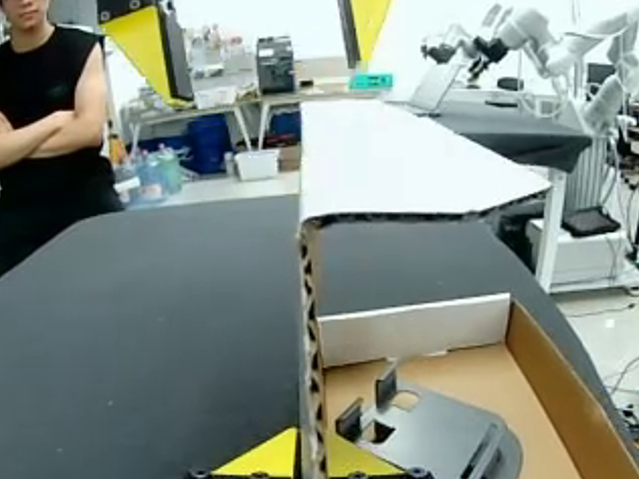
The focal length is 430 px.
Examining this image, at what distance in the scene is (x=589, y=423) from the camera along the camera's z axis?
16.3cm

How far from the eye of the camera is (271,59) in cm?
407.6

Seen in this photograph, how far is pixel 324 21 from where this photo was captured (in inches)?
166.23

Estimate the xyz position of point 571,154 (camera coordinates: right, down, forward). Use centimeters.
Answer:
(84.1, -30.1, 123.9)

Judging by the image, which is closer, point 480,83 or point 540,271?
point 540,271

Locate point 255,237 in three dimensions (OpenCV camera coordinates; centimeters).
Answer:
(-7.9, -0.3, 52.7)

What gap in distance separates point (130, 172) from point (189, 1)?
228.4 centimetres

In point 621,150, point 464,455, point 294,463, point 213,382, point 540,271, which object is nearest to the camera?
point 294,463

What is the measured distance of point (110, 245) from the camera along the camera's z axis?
0.565m

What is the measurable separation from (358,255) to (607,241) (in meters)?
1.576

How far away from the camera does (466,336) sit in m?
0.275

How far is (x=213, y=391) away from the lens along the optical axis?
27.0 cm

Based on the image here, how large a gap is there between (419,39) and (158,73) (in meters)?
4.778

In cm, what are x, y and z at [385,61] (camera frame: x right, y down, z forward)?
(71.5, -195.0, 434.8)

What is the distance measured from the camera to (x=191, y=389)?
0.898 ft

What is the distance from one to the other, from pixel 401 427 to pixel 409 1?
189.79 inches

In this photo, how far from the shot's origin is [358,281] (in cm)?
39.8

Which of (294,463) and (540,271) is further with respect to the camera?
(540,271)

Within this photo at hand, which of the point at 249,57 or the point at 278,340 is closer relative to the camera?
the point at 278,340

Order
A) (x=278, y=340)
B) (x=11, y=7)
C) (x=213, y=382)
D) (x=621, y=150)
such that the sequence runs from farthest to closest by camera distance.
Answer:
(x=621, y=150)
(x=11, y=7)
(x=278, y=340)
(x=213, y=382)

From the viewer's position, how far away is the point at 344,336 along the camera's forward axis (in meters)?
0.274

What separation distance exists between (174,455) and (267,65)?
4.341 metres

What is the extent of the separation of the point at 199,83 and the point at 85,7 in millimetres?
1666
